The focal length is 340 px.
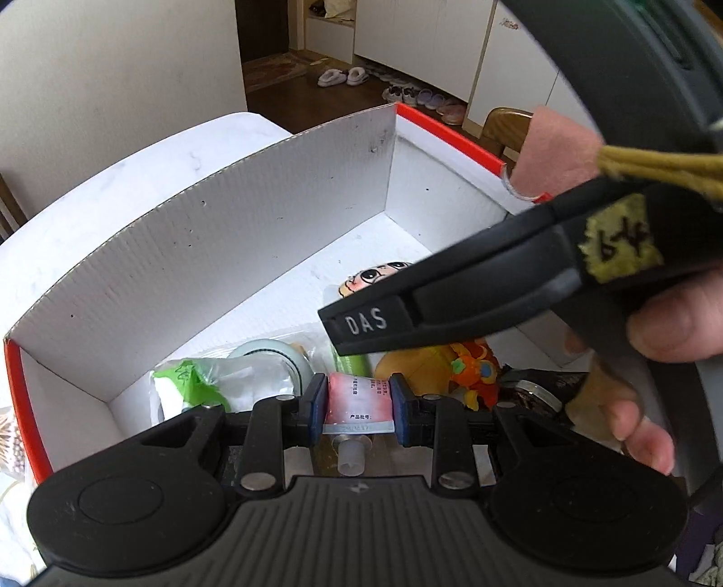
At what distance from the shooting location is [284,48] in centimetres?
228.3

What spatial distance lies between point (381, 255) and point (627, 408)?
0.691 feet

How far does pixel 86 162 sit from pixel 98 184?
750 mm

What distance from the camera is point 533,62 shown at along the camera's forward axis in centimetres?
114.3

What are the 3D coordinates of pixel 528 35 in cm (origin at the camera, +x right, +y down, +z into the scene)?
(79.5, -124.4, 106.4)

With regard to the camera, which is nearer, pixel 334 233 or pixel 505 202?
pixel 505 202

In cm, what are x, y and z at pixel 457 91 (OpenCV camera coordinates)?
(56.6, -119.2, 159.7)

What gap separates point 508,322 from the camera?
61 mm

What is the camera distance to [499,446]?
0.266 ft

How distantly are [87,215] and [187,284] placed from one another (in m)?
0.237

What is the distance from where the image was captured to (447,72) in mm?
1557

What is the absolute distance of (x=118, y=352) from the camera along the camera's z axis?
169 millimetres

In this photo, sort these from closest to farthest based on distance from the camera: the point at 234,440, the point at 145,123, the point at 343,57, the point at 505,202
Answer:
1. the point at 234,440
2. the point at 505,202
3. the point at 145,123
4. the point at 343,57

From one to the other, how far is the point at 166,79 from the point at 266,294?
1.011 meters

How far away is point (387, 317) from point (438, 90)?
2.222 metres

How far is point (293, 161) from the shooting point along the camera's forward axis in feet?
0.596

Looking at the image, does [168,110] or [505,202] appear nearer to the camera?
[505,202]

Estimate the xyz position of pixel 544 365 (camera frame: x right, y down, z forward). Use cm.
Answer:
(13.9, 4.8, 22.3)

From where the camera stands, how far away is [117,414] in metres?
0.181

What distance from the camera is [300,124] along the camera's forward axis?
1690 mm

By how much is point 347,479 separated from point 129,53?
1136mm

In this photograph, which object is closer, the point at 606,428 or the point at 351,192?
the point at 606,428

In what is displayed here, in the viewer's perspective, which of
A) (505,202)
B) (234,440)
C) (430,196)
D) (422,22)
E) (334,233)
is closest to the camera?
(234,440)
